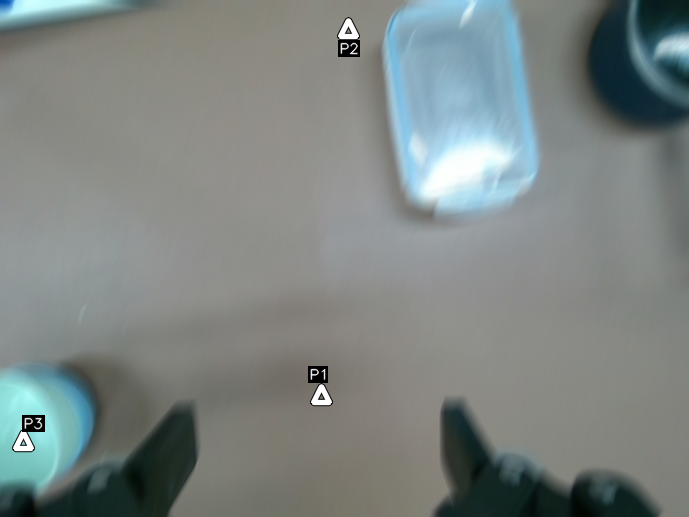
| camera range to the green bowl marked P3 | 47.0 centimeters |
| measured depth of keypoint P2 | 49.3 centimeters |
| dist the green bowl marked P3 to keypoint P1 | 34.2 centimeters |
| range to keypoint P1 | 50.8 centimeters |
